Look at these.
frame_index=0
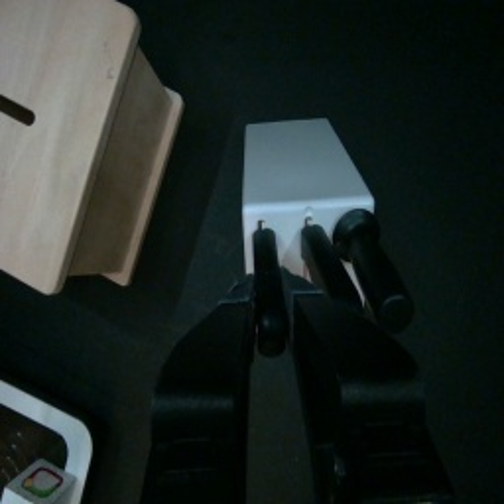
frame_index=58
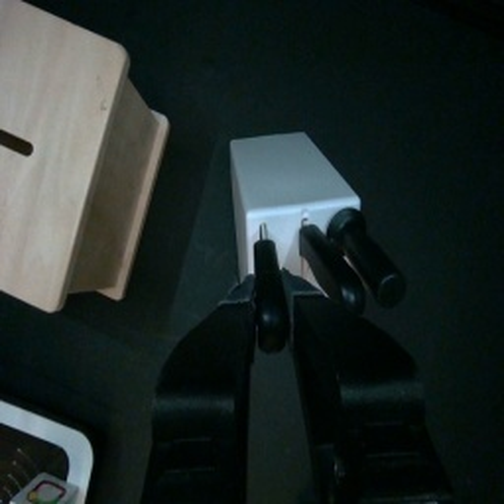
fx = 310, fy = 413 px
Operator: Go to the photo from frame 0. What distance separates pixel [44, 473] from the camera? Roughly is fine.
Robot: 10 inches
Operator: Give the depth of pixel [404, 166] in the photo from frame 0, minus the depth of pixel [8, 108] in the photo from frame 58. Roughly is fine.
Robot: 3 inches
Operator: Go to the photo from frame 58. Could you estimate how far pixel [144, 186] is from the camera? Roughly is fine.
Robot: 13 inches
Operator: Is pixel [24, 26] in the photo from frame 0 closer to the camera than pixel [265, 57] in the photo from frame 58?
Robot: yes
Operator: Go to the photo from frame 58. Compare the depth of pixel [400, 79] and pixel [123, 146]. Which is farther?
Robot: pixel [400, 79]
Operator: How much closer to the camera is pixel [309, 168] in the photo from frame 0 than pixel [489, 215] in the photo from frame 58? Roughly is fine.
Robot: 5 inches
